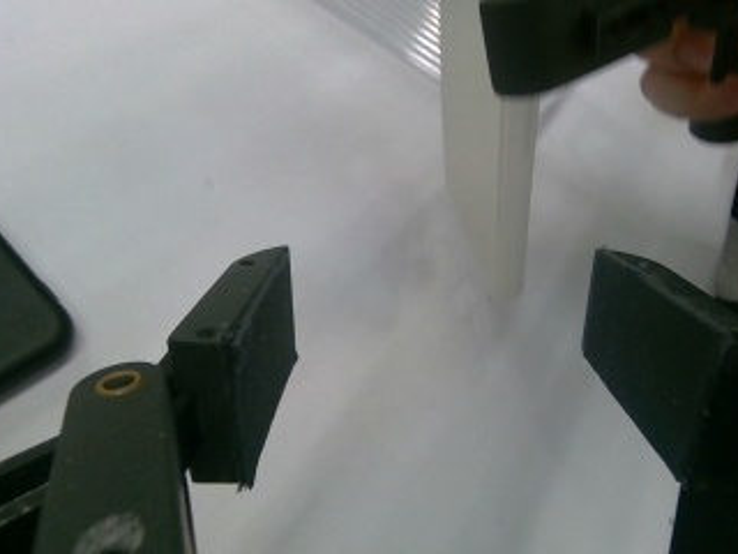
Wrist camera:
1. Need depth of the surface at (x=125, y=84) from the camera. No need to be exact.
25 cm.
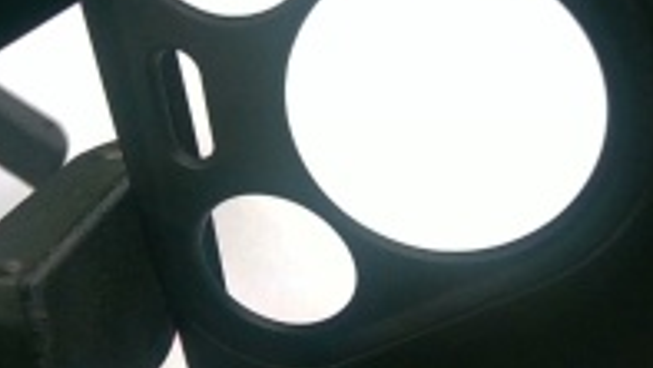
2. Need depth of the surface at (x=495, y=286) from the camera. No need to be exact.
8 cm.
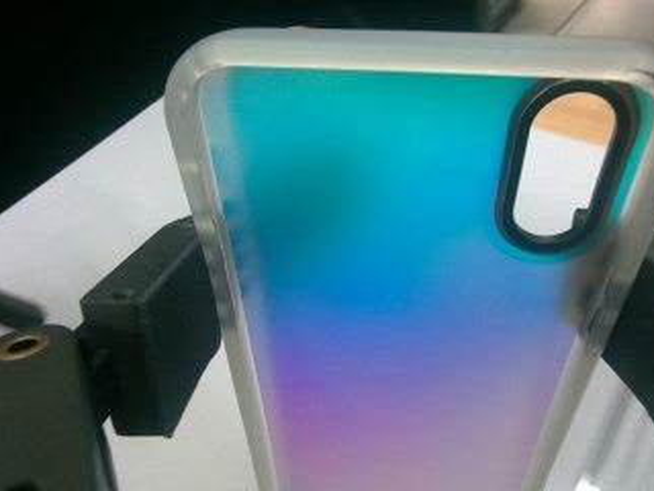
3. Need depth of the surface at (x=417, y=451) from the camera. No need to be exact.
11 cm.
